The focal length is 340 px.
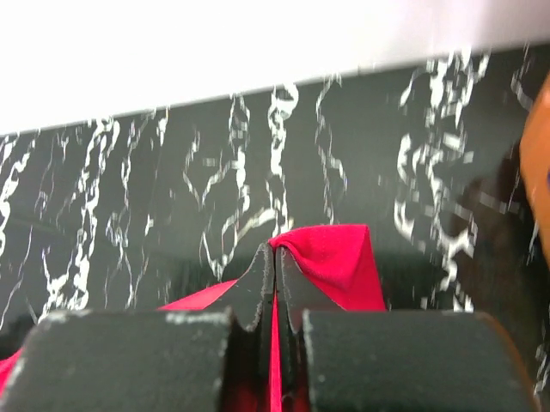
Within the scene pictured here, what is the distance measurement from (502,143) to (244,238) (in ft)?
0.668

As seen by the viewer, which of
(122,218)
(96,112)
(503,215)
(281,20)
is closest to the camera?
(503,215)

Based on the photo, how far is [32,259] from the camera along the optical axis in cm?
35.3

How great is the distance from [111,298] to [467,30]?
0.369 m

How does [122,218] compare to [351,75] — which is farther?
[122,218]

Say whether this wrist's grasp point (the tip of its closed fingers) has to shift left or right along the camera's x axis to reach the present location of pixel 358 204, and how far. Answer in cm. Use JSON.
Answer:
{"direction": "right", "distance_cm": 6.3}

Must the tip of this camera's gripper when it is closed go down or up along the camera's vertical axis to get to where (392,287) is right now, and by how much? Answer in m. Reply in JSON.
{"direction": "down", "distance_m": 0.034}

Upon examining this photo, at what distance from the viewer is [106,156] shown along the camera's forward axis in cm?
36.4

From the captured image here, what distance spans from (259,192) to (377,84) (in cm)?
13.5

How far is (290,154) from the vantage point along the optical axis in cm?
28.9

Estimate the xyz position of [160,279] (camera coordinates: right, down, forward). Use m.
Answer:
(-0.103, 0.061, 0.294)

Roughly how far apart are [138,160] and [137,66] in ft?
0.300

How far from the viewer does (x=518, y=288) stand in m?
0.206

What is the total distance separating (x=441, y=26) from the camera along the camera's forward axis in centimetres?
24.7

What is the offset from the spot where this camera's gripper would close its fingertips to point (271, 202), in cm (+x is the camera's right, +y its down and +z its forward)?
(-0.4, -2.5, 13.2)

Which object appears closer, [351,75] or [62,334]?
[62,334]

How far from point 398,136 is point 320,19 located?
106 millimetres

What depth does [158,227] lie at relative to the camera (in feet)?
1.021

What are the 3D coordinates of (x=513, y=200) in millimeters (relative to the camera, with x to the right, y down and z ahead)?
(157, -6, 222)

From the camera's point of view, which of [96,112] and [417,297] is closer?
[417,297]

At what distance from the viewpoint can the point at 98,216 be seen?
1.118ft

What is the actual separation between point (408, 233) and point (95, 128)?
1.162 feet

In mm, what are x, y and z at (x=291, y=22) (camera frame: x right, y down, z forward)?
(10, -141, 252)

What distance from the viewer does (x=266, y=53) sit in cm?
28.4

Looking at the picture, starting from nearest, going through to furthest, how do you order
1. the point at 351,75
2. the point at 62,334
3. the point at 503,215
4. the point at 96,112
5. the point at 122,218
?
the point at 62,334 → the point at 503,215 → the point at 351,75 → the point at 122,218 → the point at 96,112

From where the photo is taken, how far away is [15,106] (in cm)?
37.8

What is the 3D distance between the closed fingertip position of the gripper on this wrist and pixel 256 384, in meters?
0.091
